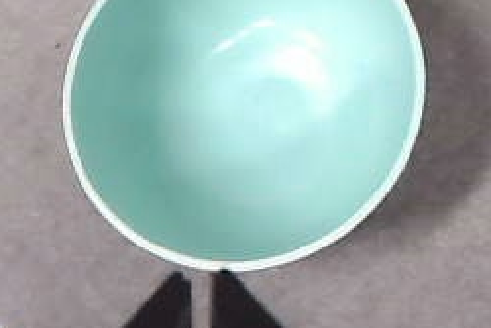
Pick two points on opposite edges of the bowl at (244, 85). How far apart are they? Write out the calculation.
Real size: about 12.5 cm
Edges: (63, 95), (423, 95)
Size in the image = 423 - 63 = 360 px
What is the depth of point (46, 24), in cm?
37.7
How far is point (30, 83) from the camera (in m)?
0.371
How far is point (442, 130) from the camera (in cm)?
32.2
